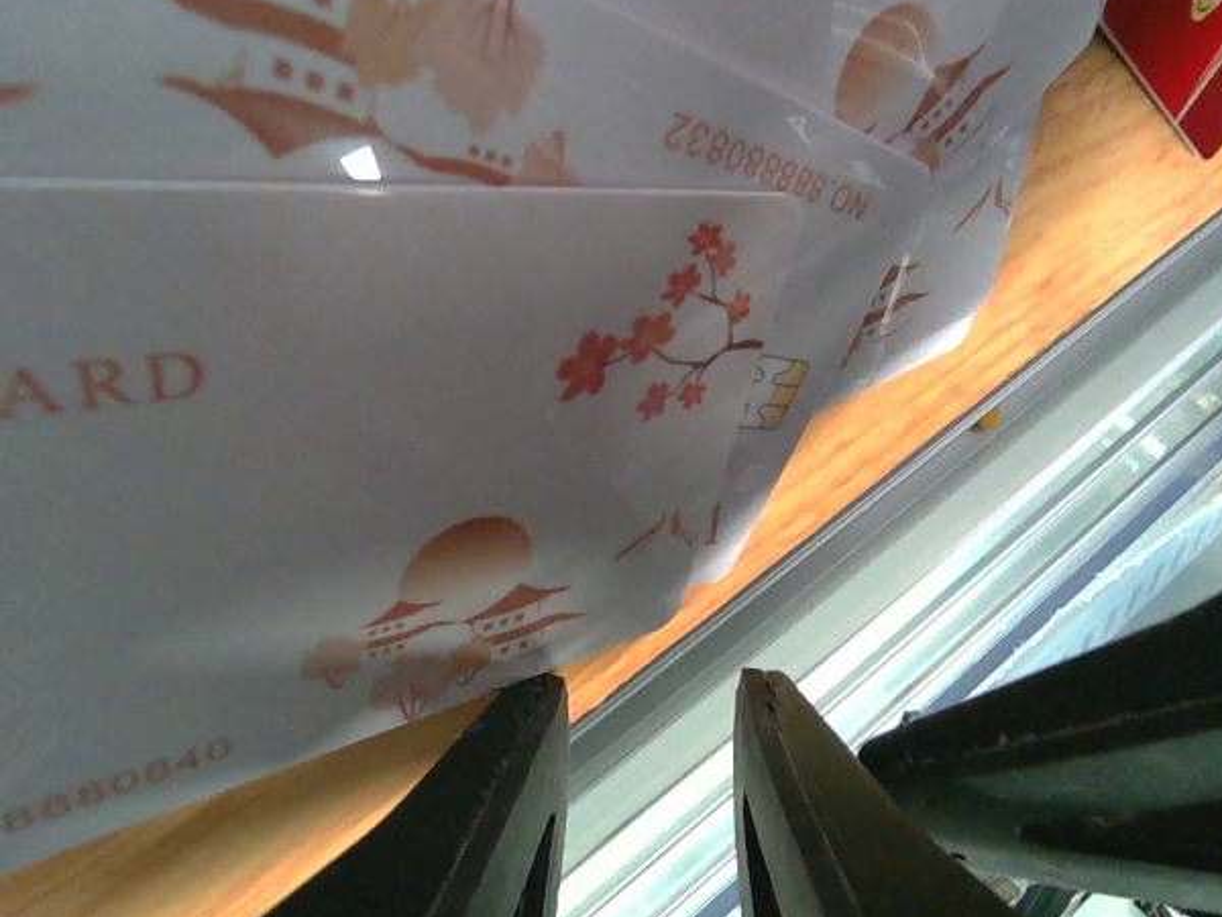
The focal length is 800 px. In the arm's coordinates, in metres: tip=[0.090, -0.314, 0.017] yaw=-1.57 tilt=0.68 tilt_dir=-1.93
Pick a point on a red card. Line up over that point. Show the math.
Red card: at (1202, 19)
Where the gripper would land: (612, 666)
Offset right in the image ≈ 0.088 m
Offset up in the image ≈ 0.065 m
Image right, in the arm's axes = (cos(yaw), sin(yaw)) = (cos(-1.57), sin(-1.57)) = (0.001, -1.000)
Image up, in the arm's axes = (-sin(yaw), cos(yaw)) = (1.000, 0.001)
Move = offset right × image right + offset up × image up = 0.088 × (0.001, -1.000) + 0.065 × (1.000, 0.001) = (0.065, -0.088) m
New position = tip + move = (0.090, -0.314) + (0.065, -0.088) = (0.155, -0.402) m
Distance to move = √(0.065² + (-0.088)²) = 0.109 m
Lined up before moving (within 0.02 m)? 0.109 ≥ 0.02, so no
